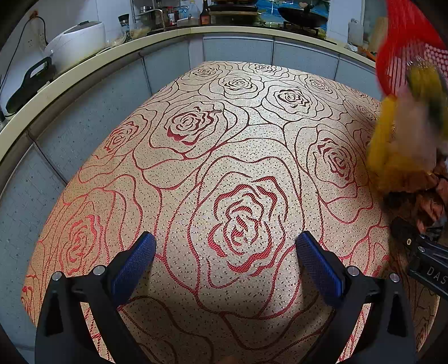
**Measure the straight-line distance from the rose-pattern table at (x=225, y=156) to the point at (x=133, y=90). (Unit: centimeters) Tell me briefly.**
The distance is about 47.1 centimeters.

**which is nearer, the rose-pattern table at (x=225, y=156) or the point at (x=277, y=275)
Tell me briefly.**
Going with the point at (x=277, y=275).

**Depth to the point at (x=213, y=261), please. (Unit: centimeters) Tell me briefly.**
It's 10.4 centimeters away.

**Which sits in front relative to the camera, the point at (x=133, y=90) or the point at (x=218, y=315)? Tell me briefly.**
It's the point at (x=218, y=315).

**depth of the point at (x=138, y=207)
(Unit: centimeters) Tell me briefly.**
About 12.9 centimeters.

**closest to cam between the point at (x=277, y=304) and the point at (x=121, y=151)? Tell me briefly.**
That would be the point at (x=277, y=304).

